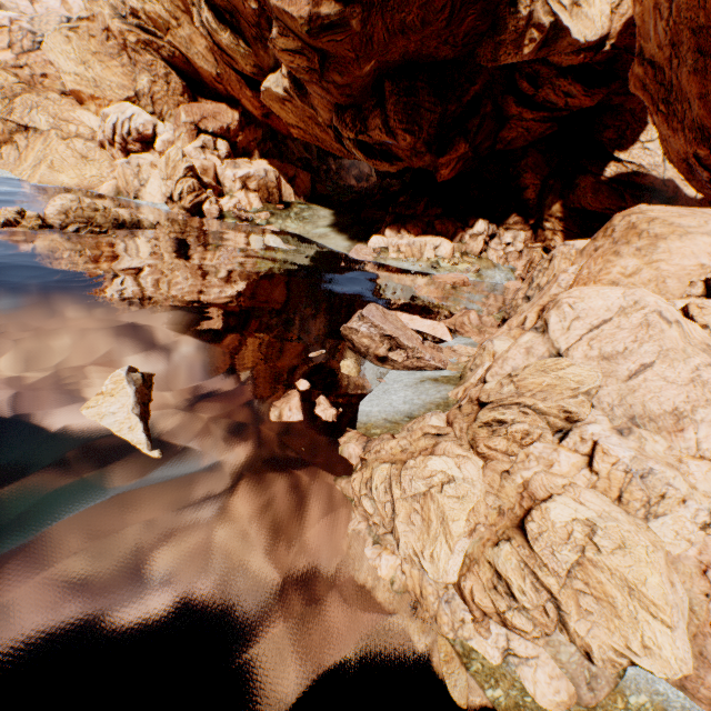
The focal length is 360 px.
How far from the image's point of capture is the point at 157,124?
5922 centimetres

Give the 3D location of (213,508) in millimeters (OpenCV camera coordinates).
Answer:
(-3244, 3498, 8141)

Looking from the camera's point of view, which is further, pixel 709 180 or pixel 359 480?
pixel 709 180

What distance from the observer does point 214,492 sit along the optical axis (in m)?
8.52

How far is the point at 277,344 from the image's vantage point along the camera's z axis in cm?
1662

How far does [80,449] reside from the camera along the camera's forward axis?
9.02 meters

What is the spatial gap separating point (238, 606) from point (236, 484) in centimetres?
289

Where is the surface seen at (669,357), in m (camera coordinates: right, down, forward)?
(6.46, 0.03, 7.32)

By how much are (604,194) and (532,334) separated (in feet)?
147

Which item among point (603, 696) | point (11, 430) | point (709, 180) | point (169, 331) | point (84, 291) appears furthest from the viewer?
point (709, 180)

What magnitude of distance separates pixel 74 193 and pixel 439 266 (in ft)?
171

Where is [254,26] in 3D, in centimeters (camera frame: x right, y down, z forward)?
(-1198, -3926, 4238)

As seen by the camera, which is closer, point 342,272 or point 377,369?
point 377,369

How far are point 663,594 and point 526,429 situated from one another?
3150mm

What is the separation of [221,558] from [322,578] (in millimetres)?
2067

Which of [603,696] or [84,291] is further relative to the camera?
[84,291]

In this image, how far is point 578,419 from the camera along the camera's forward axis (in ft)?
25.0

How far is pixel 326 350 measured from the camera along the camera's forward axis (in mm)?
17031

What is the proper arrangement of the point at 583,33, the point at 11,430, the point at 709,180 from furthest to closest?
the point at 583,33
the point at 709,180
the point at 11,430

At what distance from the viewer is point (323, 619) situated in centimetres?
642

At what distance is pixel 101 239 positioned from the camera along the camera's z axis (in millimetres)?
29203

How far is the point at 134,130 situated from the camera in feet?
191

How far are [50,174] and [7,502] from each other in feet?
231
